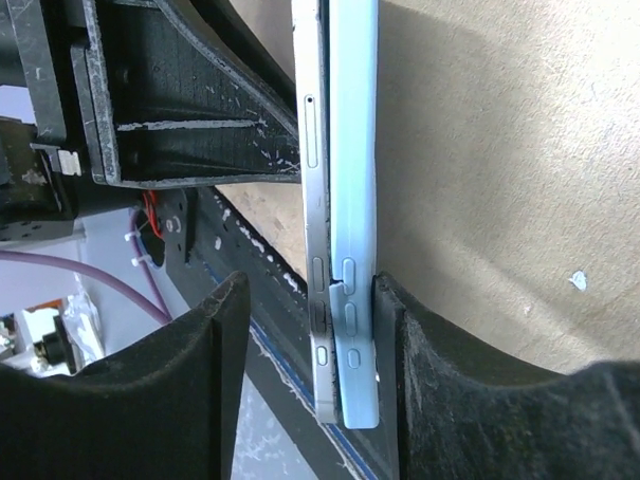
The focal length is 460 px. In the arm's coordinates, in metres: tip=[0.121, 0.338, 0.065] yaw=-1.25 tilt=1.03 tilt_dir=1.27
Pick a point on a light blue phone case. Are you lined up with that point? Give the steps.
Light blue phone case: at (348, 104)
Going straight down, the gripper lands at: (424, 241)
Offset right in the picture ≈ 0.015 m (as if seen from straight overhead; perspective puts the point's pixel left of the landing spot)
Offset up in the picture ≈ 0.056 m
Picture right, in the arm's axes = (cos(yaw), sin(yaw)) = (cos(-1.25), sin(-1.25)) = (0.315, -0.949)
Picture up, in the arm's axes = (-sin(yaw), cos(yaw)) = (0.949, 0.315)
Move = offset right * picture right + offset up * picture up = 0.015 * (0.315, -0.949) + 0.056 * (0.949, 0.315) = (0.058, 0.003) m
Target = tip + move = (0.121, 0.338) + (0.058, 0.003) = (0.179, 0.341) m
Distance to move = sqrt(0.058^2 + 0.003^2) = 0.058 m
Lined up (within 0.02 m)? 0.058 >= 0.02, so no
